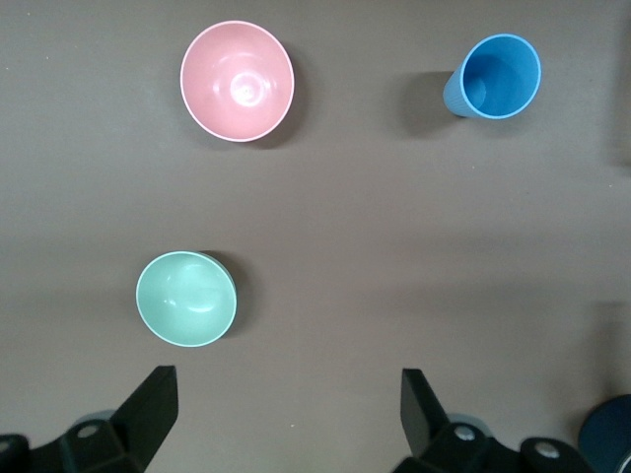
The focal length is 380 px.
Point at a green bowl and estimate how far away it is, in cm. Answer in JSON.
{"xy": [184, 290], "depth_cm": 55.4}
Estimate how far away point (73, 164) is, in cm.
53.0
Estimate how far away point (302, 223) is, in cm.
53.6
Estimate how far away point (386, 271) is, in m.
0.546
